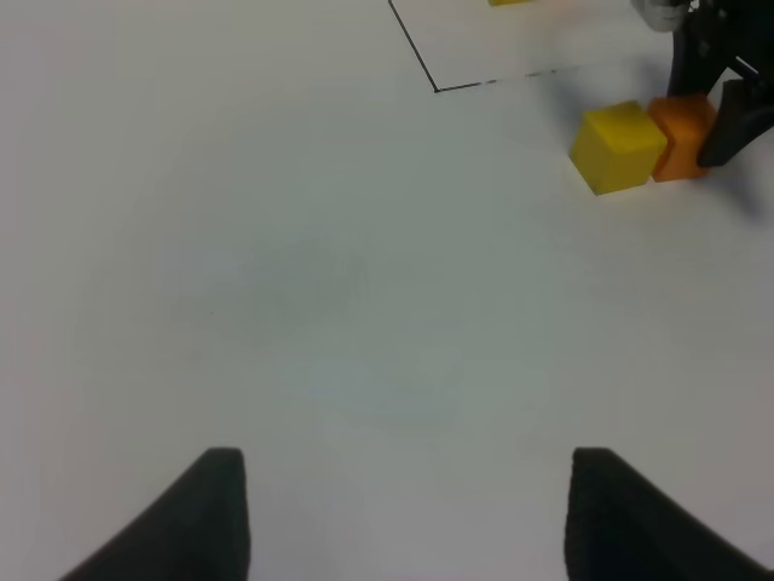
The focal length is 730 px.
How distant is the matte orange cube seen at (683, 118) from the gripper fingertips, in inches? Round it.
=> 16 in
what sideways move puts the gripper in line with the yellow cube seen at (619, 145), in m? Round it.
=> right by 0.14 m
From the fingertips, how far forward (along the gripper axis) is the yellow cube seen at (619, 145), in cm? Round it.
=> 35 cm
